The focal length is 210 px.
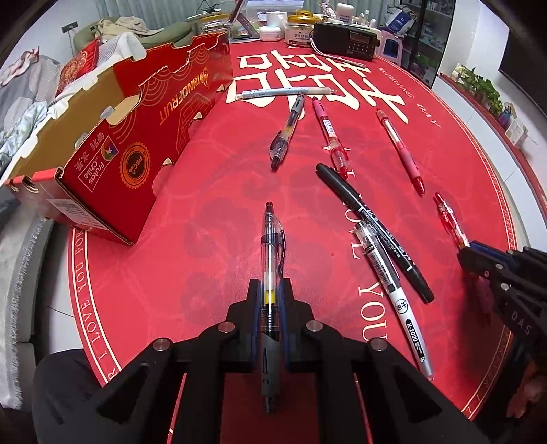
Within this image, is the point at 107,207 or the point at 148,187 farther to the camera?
the point at 148,187

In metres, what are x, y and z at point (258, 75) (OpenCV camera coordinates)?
(-0.024, -0.243, 0.288)

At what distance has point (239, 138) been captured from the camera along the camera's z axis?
0.198 meters

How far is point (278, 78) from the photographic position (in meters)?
0.281

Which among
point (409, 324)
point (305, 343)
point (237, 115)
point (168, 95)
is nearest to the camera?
point (305, 343)

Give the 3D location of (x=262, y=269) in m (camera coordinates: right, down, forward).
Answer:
(-0.007, 0.029, 0.127)

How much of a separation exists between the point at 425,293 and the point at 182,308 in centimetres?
16.9

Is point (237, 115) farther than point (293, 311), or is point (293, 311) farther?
point (237, 115)

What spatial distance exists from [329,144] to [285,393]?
0.204 meters

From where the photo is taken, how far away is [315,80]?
0.278m

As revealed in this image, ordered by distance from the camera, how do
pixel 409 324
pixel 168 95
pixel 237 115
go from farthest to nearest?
pixel 237 115
pixel 168 95
pixel 409 324

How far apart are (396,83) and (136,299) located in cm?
53.4

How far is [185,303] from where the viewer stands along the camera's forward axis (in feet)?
0.398

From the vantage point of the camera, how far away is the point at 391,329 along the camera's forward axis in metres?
0.111

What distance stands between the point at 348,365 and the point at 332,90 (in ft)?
1.017

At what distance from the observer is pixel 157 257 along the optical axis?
13.7 centimetres

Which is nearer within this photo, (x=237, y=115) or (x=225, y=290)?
(x=225, y=290)

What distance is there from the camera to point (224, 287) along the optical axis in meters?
0.127

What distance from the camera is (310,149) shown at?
18.9cm

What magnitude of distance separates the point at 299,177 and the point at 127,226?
5.58 inches

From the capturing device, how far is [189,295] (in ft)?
0.407

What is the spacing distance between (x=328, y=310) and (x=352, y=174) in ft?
0.382

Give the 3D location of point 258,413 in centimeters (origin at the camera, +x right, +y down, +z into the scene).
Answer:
(-0.8, 11.4, 8.7)
